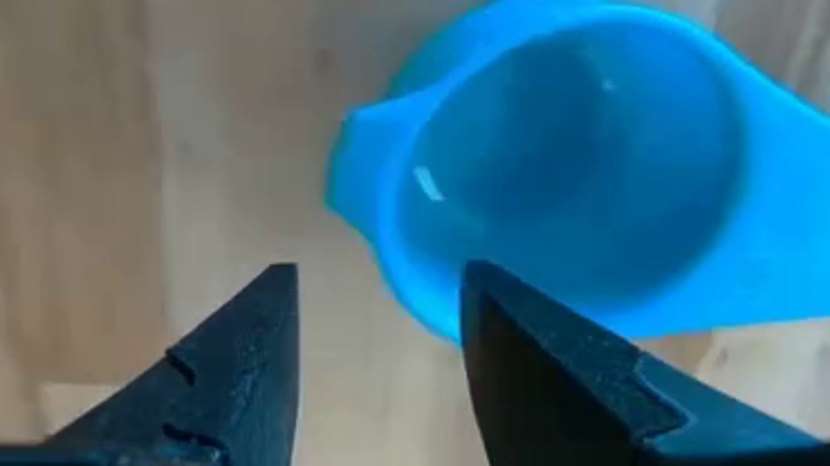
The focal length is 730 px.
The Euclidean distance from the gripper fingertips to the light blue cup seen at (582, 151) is 51 millimeters.
